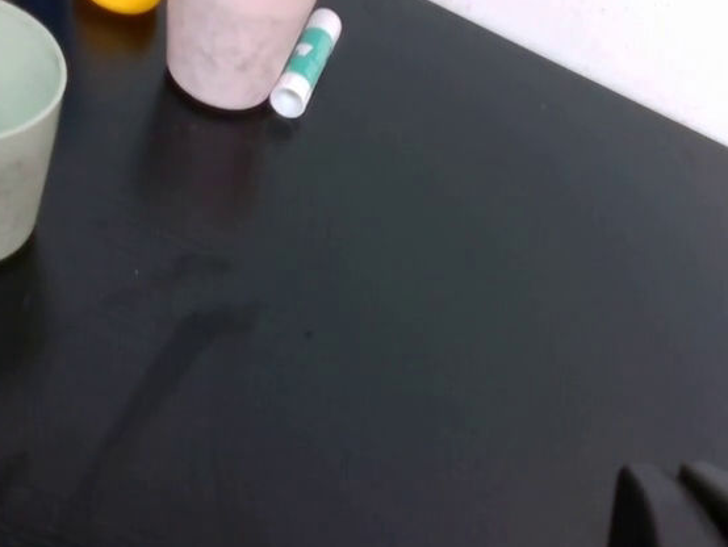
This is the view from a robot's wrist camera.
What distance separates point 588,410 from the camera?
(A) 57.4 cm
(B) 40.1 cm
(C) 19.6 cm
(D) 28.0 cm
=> (B) 40.1 cm
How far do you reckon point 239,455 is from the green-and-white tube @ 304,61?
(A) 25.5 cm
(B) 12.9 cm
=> (A) 25.5 cm
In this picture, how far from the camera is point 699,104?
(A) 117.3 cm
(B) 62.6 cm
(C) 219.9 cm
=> (B) 62.6 cm
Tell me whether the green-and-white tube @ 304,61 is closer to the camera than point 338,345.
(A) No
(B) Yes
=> (A) No
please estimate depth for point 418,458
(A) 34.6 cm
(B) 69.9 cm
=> (A) 34.6 cm
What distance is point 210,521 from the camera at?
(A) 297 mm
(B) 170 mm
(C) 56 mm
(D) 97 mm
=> (A) 297 mm
